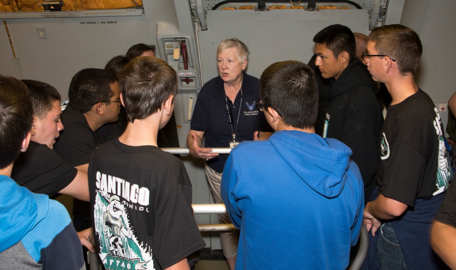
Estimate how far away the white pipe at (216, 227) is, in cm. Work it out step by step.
Endpoints: (198, 228), (235, 227)
Actual size ≈ 23.1 cm
Size in pixels = √((235 − 198)² + (228 − 227)²) = 37 px
Focal length ≈ 320 px
Depth = focal length × actual size ÷ size in pixels = 320 × 23.1 ÷ 37 = 199.8 cm
